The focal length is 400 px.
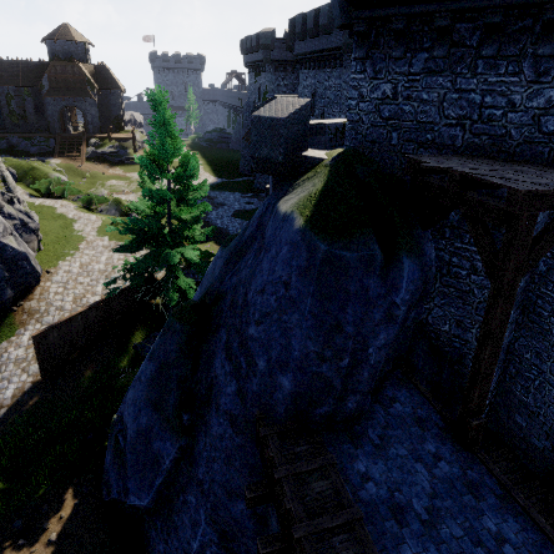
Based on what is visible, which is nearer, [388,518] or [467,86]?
[388,518]

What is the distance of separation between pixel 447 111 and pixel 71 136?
54.2 metres

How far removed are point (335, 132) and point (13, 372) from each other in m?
16.4

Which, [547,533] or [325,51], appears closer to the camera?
[547,533]

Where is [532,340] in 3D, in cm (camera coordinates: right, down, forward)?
(642, 154, 1012)

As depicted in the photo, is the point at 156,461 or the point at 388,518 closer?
the point at 388,518

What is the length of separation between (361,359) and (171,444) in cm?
610

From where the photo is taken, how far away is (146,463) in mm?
11499

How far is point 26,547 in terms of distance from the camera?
1206cm

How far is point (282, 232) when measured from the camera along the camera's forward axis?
9.04 meters

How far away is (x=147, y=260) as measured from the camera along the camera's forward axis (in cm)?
1688

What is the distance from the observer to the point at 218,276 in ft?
40.6

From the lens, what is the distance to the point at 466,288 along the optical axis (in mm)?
9652

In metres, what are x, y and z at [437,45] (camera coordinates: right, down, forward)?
(3.47, -5.02, 8.12)

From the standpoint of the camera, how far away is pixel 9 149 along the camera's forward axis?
48137 millimetres

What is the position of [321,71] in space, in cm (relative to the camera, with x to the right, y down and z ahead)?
(340, -1581, 2917)

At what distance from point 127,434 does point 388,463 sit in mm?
7887

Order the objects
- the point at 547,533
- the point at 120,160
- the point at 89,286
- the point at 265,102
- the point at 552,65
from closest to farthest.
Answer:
the point at 547,533
the point at 552,65
the point at 265,102
the point at 89,286
the point at 120,160

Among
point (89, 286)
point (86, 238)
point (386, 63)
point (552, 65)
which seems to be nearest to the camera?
point (552, 65)

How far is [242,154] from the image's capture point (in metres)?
53.7

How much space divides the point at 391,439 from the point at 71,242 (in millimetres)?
22430

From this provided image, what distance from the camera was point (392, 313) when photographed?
7.76m

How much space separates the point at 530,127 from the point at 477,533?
7.28m
